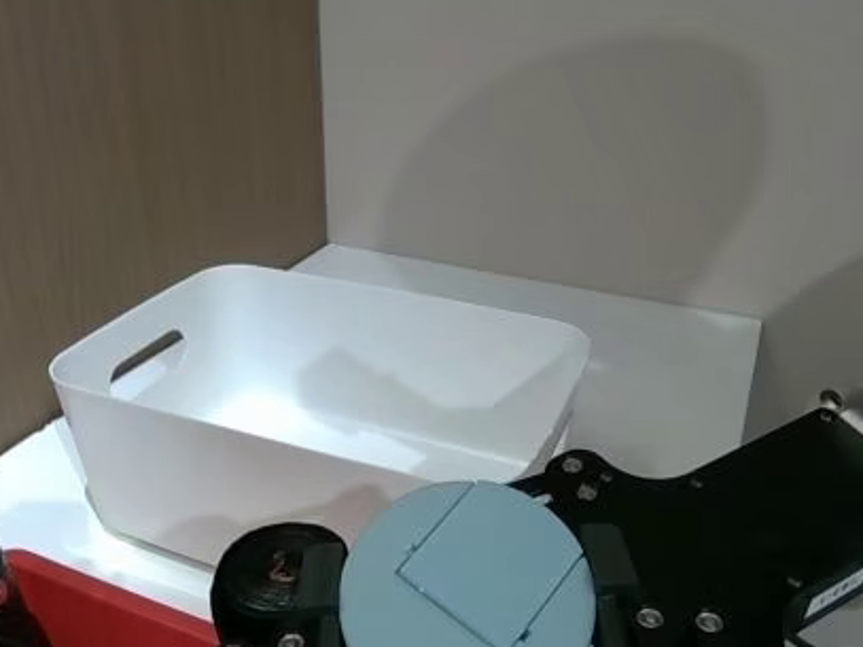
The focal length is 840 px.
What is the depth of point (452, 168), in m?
0.88
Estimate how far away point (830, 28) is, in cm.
69.1
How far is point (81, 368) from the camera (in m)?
0.51
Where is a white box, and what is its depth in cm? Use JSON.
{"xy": [259, 395], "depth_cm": 65.7}
